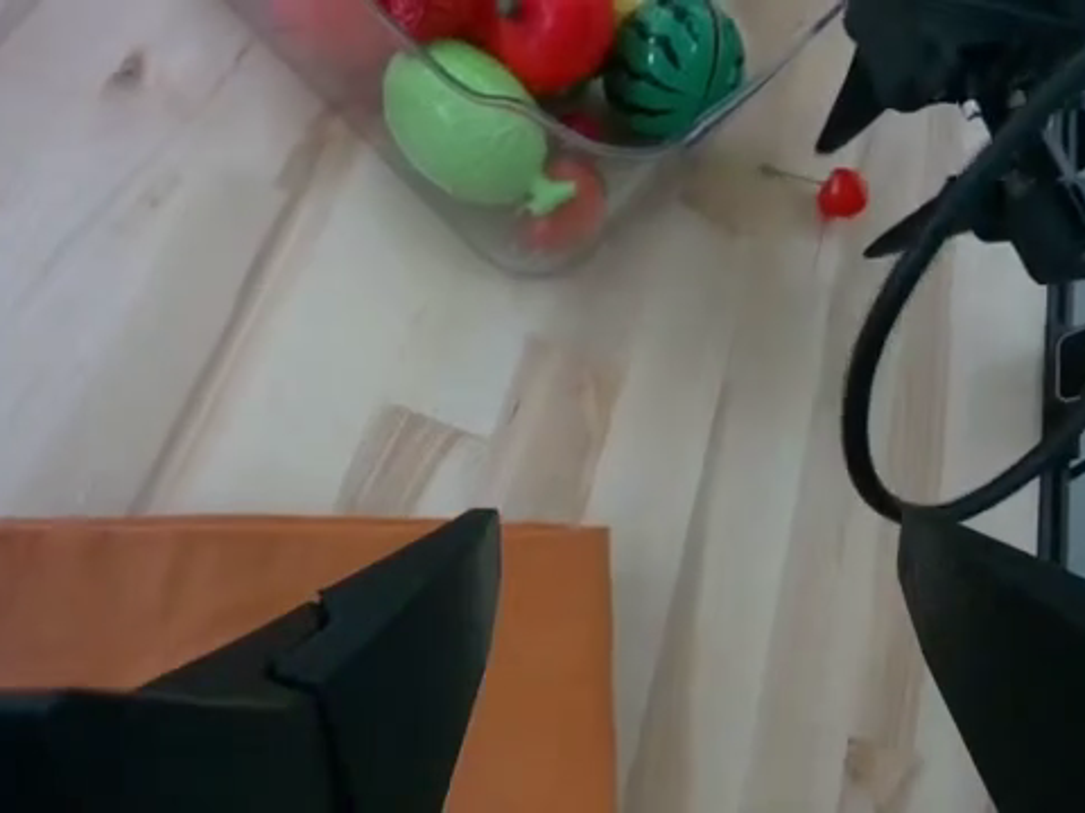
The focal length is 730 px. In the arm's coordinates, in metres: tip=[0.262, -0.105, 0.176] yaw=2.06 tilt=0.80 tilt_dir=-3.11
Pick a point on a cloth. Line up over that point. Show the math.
Cloth: pixel (111, 599)
Going straight down, the gripper lands at: (462, 624)
Offset right in the image ~ -0.106 m
Offset up in the image ~ 0.003 m
Image right, in the arm's axes = (cos(yaw), sin(yaw)) = (cos(2.06), sin(2.06)) = (-0.470, 0.883)
Image up, in the arm's axes = (-sin(yaw), cos(yaw)) = (-0.883, -0.470)
Move = offset right * image right + offset up * image up = -0.106 * (-0.470, 0.883) + 0.003 * (-0.883, -0.470) = (0.047, -0.095) m
Target = tip + move = (0.262, -0.105) + (0.047, -0.095) = (0.309, -0.200) m
Length of the move = sqrt(0.047**2 + (-0.095)**2) = 0.106 m
Lined up before moving (within 0.02 m)? 0.106 >= 0.02, so no
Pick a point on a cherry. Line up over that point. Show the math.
Cherry: pixel (844, 193)
Going straight down, the gripper lands at: (462, 624)
Offset right in the image ~ 0.165 m
Offset up in the image ~ 0.209 m
Image right, in the arm's axes = (cos(yaw), sin(yaw)) = (cos(2.06), sin(2.06)) = (-0.470, 0.883)
Image up, in the arm's axes = (-sin(yaw), cos(yaw)) = (-0.883, -0.470)
Move = offset right * image right + offset up * image up = 0.165 * (-0.470, 0.883) + 0.209 * (-0.883, -0.470) = (-0.262, 0.047) m
Target = tip + move = (0.262, -0.105) + (-0.262, 0.047) = (0.000, -0.058) m
Length of the move = sqrt((-0.262)**2 + 0.047**2) = 0.266 m
Lined up before moving (within 0.02 m)? 0.266 >= 0.02, so no
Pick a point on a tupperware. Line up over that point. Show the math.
Tupperware: pixel (563, 215)
Going straight down, the gripper lands at: (462, 624)
Offset right in the image ~ 0.021 m
Offset up in the image ~ 0.154 m
Image right, in the arm's axes = (cos(yaw), sin(yaw)) = (cos(2.06), sin(2.06)) = (-0.470, 0.883)
Image up, in the arm's axes = (-sin(yaw), cos(yaw)) = (-0.883, -0.470)
Move = offset right * image right + offset up * image up = 0.021 * (-0.470, 0.883) + 0.154 * (-0.883, -0.470) = (-0.146, -0.054) m
Target = tip + move = (0.262, -0.105) + (-0.146, -0.054) = (0.116, -0.159) m
Length of the move = sqrt((-0.146)**2 + (-0.054)**2) = 0.156 m
Lined up before moving (within 0.02 m)? 0.156 >= 0.02, so no
